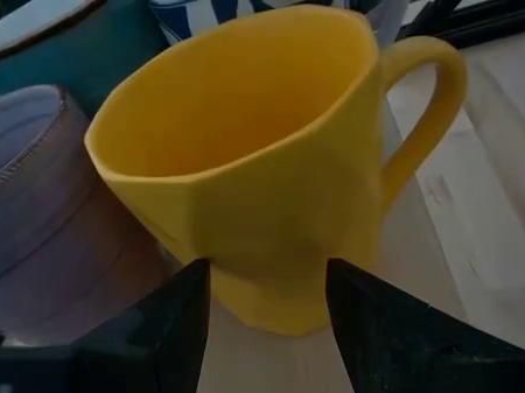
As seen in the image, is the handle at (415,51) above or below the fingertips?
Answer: Above
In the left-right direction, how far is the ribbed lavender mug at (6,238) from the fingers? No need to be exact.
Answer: Left 0.08 metres
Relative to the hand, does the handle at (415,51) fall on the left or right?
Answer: Right
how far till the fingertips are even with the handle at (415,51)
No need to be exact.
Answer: 0.03 metres
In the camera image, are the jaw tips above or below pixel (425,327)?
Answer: Above
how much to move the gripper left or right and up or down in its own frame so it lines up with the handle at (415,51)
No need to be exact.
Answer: Right 0.04 metres, up 0.06 metres
